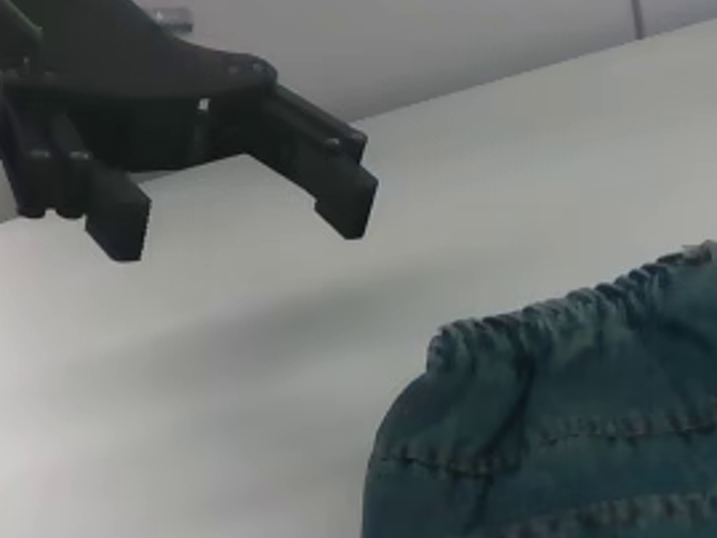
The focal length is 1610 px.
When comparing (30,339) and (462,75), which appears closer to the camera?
(30,339)

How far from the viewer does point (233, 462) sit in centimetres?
59.5

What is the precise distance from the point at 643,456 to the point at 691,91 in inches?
13.54

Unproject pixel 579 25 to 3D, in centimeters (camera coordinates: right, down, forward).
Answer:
(12.6, -13.8, 91.8)

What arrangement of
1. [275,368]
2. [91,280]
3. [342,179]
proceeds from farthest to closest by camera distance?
1. [91,280]
2. [275,368]
3. [342,179]

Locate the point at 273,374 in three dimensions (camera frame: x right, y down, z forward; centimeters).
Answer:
(-3.4, 4.3, 65.1)

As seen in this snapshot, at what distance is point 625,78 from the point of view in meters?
0.87

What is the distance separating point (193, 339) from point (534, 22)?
32.1 centimetres

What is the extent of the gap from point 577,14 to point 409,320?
32.0 cm

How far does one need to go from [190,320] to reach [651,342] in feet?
0.75

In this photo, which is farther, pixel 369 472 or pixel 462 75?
pixel 462 75

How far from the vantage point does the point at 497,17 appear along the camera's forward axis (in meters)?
0.91

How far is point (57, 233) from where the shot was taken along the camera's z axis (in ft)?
2.85

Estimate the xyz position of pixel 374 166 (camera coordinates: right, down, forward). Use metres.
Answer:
(0.008, -0.053, 0.838)

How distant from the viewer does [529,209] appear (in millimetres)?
735

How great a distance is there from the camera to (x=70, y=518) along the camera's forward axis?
588 millimetres

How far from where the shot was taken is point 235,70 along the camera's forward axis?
0.49m

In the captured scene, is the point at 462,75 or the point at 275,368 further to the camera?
the point at 462,75

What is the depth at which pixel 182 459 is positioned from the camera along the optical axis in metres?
0.61

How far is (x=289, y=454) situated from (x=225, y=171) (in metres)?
0.33

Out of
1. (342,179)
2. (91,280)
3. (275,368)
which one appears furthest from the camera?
(91,280)

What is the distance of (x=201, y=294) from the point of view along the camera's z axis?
29.26 inches

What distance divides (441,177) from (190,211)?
13.7 cm
